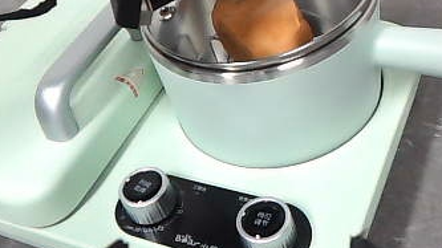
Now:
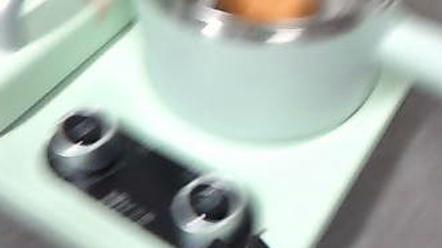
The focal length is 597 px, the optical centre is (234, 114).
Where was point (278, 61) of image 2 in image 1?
[289, 88]
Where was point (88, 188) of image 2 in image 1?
[157, 238]
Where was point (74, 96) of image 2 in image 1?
[129, 163]
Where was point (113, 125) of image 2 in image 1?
[164, 180]
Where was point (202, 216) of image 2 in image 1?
[256, 236]
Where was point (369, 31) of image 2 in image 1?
[361, 41]
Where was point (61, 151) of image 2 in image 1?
[127, 212]
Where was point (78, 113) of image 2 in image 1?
[134, 176]
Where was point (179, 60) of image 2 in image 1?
[207, 108]
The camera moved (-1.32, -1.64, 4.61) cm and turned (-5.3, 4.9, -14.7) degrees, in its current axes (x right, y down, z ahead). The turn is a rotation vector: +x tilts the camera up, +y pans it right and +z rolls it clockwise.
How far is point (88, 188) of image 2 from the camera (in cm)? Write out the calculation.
In image 1: (157, 238)
Lens distortion: small
Without the rotation = (157, 238) rotated by (5.3, -4.9, 14.7) degrees = (84, 153)
Parallax in y = 153 − 188 = -35 px
Pixels from centre = 153 − 114 = 39 px
Depth = (focal length × move down − pixels from centre × move ahead) ÷ parallax = (597 × (-1.64) − 39 × 4.61) ÷ (-35) = (-979.08 − 179.79) ÷ (-35) = -1158.87 ÷ (-35) = 33.1 cm
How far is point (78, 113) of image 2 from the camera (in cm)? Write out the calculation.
In image 1: (134, 176)
Lens distortion: small
Without the rotation = (134, 176) rotated by (5.3, -4.9, 14.7) degrees = (76, 87)
Parallax in y = 87 − 113 = -26 px
Pixels from centre = 87 − 114 = -27 px
Depth = (focal length × move down − pixels from centre × move ahead) ÷ parallax = (597 × (-1.64) − (-27) × 4.61) ÷ (-26) = (-979.08 − (-124.47)) ÷ (-26) = -854.61 ÷ (-26) = 32.9 cm
